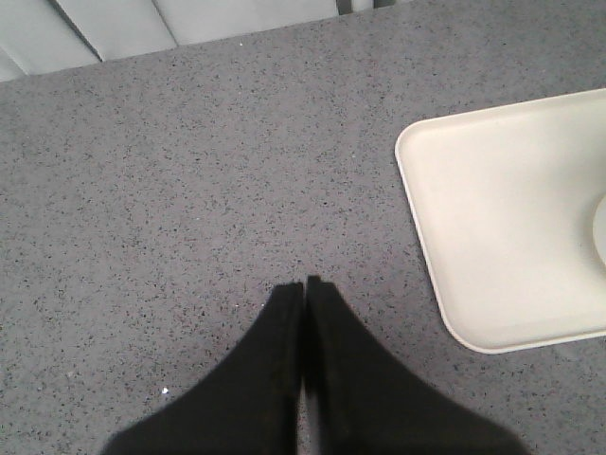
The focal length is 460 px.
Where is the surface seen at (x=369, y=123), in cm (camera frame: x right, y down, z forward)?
(6.7, -8.4, 47.4)

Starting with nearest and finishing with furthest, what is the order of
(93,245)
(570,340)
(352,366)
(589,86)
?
(352,366)
(570,340)
(93,245)
(589,86)

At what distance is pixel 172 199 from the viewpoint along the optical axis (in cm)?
45.6

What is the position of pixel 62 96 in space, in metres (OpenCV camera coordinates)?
(-0.273, -0.124, 0.528)

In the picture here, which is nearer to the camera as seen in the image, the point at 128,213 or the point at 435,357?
the point at 435,357

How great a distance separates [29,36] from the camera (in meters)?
0.495

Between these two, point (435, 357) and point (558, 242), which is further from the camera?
point (558, 242)

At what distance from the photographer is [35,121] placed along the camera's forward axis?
1.692 ft

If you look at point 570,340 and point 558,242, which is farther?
point 558,242

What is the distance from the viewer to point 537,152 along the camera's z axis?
438 millimetres

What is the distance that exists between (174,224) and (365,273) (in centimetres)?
18.5

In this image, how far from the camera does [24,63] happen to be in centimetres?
52.6

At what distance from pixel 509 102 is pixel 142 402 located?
0.434 meters

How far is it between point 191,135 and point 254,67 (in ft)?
0.352

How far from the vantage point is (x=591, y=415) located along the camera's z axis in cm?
33.9

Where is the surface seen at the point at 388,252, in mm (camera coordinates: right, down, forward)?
(75, 41, 411)

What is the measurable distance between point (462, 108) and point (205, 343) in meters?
0.333

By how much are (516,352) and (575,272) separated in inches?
3.36

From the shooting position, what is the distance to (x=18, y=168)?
490 millimetres

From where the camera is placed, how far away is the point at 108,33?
0.510 metres

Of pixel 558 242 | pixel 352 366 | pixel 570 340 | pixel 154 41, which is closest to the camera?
pixel 352 366

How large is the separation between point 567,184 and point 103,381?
434 mm

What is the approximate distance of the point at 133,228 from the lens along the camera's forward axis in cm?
44.5
